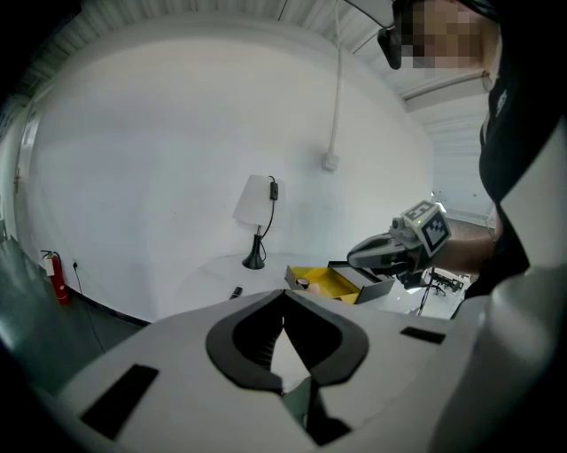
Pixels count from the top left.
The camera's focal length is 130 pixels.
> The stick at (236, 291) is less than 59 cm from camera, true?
yep
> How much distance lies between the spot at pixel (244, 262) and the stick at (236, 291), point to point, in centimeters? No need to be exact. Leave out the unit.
20
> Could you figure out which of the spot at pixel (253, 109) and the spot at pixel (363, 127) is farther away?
spot at pixel (363, 127)
